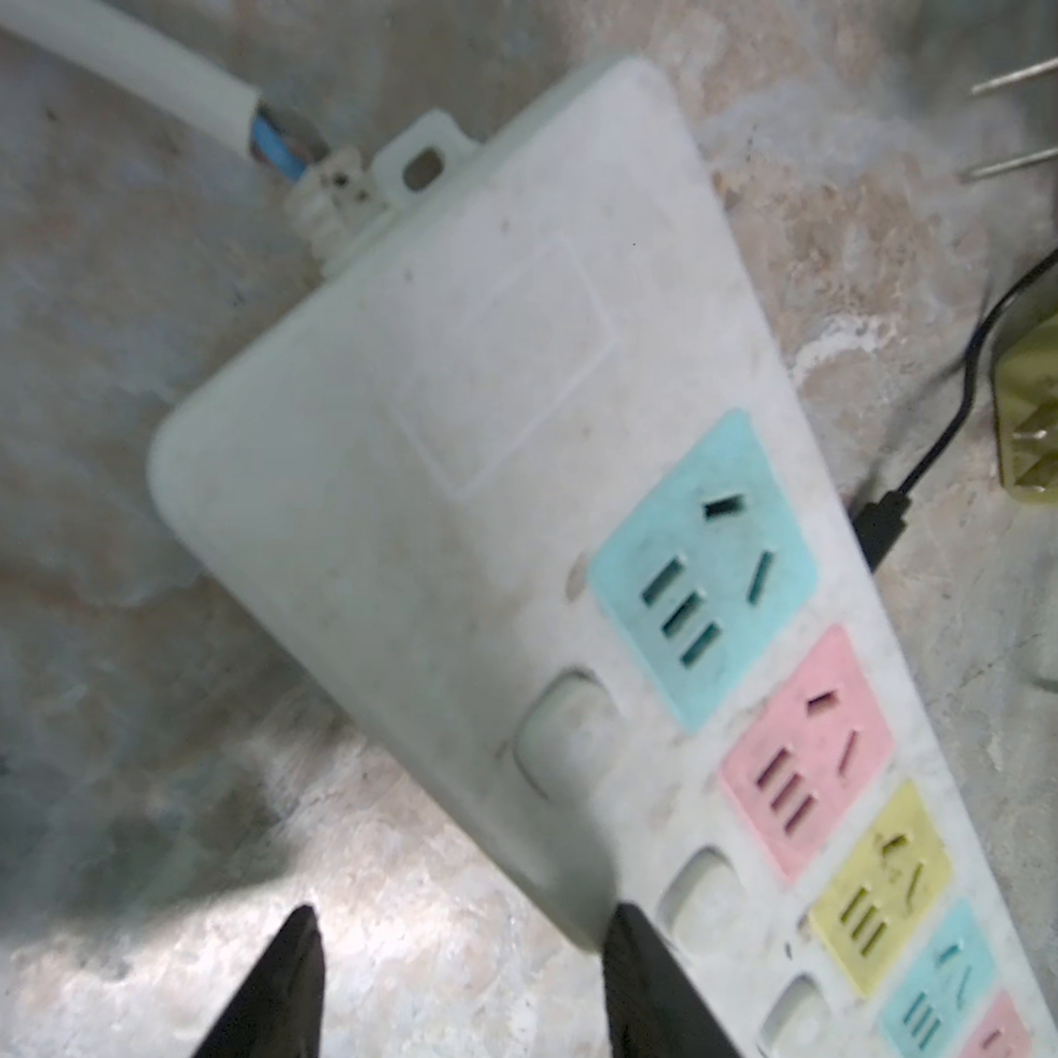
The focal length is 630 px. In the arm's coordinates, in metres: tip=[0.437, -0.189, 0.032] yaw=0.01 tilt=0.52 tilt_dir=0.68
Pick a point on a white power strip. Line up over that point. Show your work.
White power strip: pixel (449, 436)
Spot straight below the gripper: (414, 851)
Error right in the picture: about -0.005 m, ignoring height (the point only appears right of the landing spot because of the viewpoint)
Error up in the picture: about 0.068 m
Picture right, in the arm's axes = (cos(yaw), sin(yaw)) = (cos(0.01), sin(0.01)) = (1.000, 0.010)
Picture up, in the arm's axes = (-sin(yaw), cos(yaw)) = (-0.010, 1.000)
Move = error right * picture right + error up * picture up = -0.005 * (1.000, 0.010) + 0.068 * (-0.010, 1.000) = (-0.006, 0.068) m
New position = tip + move = (0.437, -0.189) + (-0.006, 0.068) = (0.431, -0.121) m
Distance to move = sqrt((-0.006)^2 + 0.068^2) = 0.068 m
Lined up before moving (within 0.02 m)? 0.068 >= 0.02, so no
